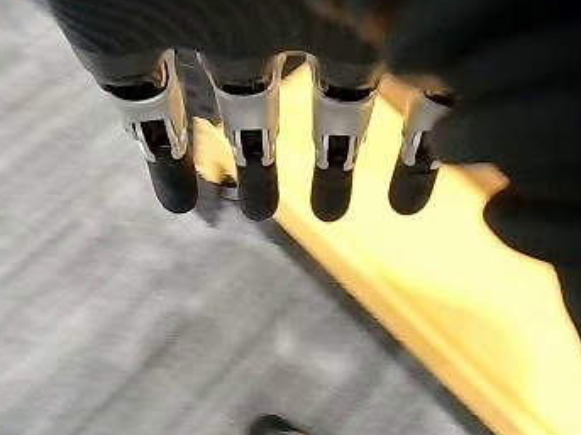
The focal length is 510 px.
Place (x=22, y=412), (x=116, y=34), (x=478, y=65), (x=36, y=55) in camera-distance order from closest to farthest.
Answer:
(x=478, y=65), (x=116, y=34), (x=22, y=412), (x=36, y=55)

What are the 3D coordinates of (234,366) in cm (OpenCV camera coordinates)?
(-7.0, 18.6, 61.7)

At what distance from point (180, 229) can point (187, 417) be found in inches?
9.87

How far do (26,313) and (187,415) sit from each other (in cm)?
23.6

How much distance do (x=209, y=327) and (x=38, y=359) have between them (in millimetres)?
206

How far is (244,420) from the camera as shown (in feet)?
1.919

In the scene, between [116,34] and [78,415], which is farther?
[78,415]

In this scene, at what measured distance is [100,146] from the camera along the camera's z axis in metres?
0.740

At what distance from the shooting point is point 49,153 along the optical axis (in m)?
0.725

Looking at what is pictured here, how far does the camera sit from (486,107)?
6.3cm

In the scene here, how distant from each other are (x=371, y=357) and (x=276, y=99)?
0.549 meters

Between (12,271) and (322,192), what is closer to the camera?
(322,192)

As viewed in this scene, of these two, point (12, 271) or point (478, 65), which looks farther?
point (12, 271)

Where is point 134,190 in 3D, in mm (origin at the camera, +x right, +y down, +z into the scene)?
(-216, -35, 718)

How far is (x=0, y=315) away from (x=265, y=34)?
0.649m

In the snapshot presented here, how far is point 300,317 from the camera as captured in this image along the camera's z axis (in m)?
0.658

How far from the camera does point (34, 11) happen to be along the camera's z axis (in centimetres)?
84.8

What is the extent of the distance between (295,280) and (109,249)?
0.813ft

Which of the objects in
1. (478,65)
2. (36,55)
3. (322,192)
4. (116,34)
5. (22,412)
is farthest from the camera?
(36,55)

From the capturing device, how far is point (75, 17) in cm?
8.5

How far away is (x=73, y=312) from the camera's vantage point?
0.623 metres

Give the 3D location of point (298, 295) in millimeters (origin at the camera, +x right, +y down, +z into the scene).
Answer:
(12, 105, 671)

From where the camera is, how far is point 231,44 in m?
0.091
